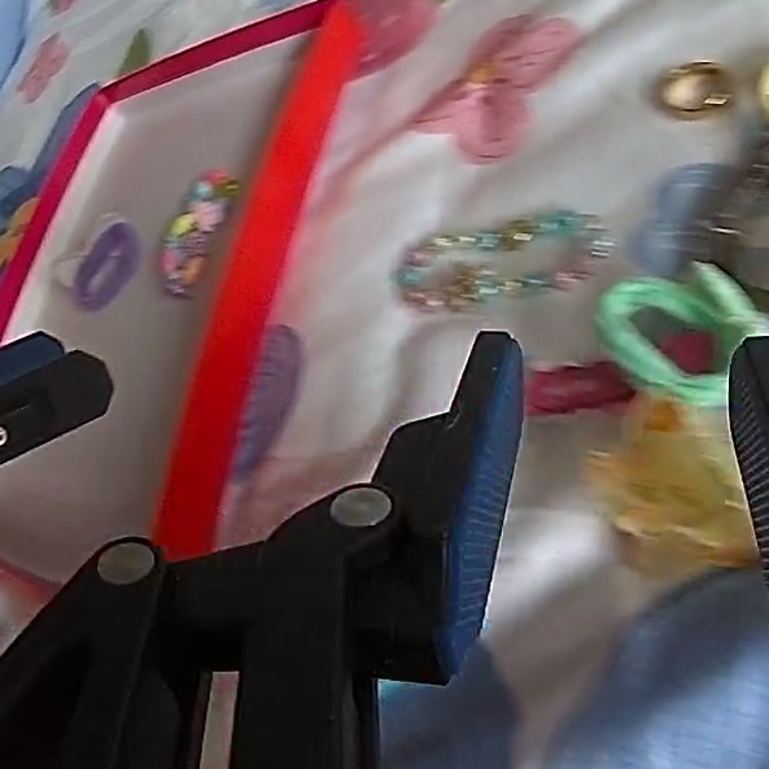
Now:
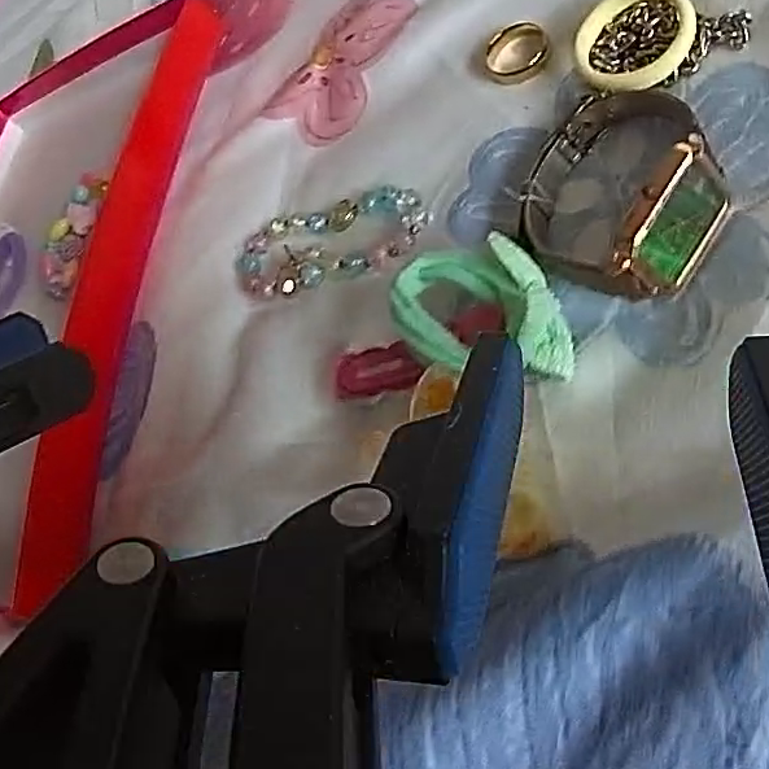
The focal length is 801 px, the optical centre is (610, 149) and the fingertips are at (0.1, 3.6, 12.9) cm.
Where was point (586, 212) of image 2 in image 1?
out of view
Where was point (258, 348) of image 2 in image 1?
[426, 359]
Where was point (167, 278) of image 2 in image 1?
[312, 283]
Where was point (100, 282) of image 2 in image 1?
[231, 282]
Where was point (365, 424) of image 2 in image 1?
[553, 441]
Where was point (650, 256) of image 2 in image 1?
out of view
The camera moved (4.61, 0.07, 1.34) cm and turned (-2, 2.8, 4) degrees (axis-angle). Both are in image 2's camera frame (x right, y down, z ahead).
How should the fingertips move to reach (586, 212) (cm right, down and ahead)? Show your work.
In image 1: out of view, so can't triangulate
Depth by eye ≈ 22.0 cm
Right of the camera = (x - centre x) × depth / focal length = (586 - 610) × 22.0 / 801 = -0.7 cm
Down from the camera = (y - centre y) × depth / focal length = (212 - 149) × 22.0 / 801 = 1.7 cm
From the fingertips = (right, down, depth) - fingertips = (-0.7, 1.7, 22.0) - (0.1, 3.6, 12.9) = (-0.8, -1.9, 9.1) cm
Between the fingers? no
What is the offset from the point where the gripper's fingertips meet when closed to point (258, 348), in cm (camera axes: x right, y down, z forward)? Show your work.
In image 1: (426, 359)
Lens distortion: too large to triangulate
Depth by eye ≈ 23.4 cm
Right of the camera ≈ -11.3 cm
Down from the camera ≈ 6.4 cm
From the fingertips = (right, down, depth) - fingertips = (-11.3, 6.4, 23.4) - (0.1, 3.6, 12.9) = (-11.4, 2.8, 10.5) cm
Between the fingers? no
